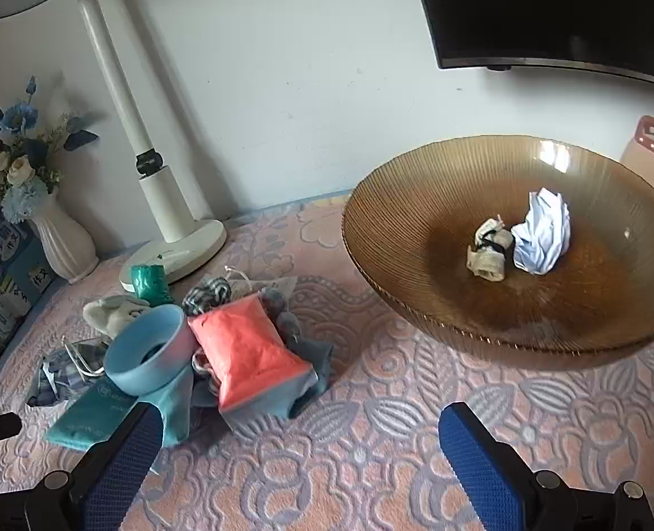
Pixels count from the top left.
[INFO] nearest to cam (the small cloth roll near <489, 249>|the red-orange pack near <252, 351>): the red-orange pack
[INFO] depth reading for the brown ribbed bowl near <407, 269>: 10.7 inches
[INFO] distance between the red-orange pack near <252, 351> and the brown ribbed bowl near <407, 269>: 5.7 inches
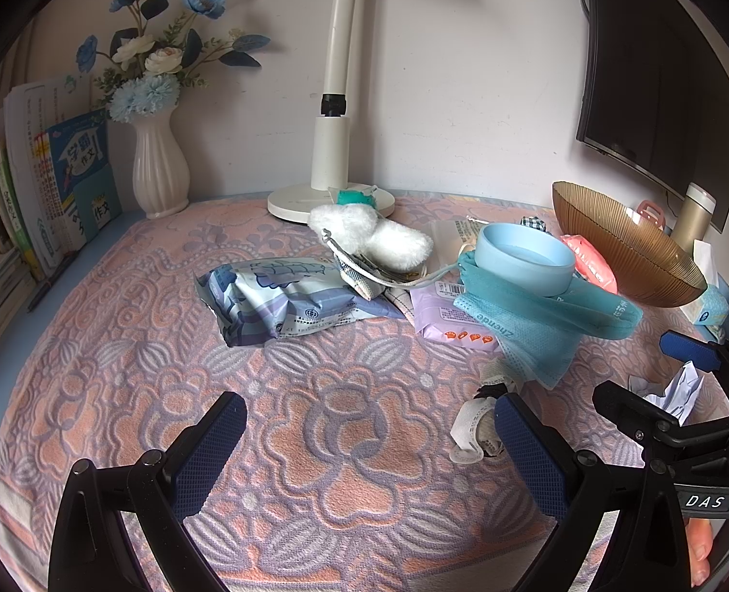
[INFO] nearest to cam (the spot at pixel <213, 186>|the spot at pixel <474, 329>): the spot at pixel <474, 329>
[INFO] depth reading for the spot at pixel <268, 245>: 10.8 inches
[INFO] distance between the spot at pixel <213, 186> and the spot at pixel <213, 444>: 18.2 inches
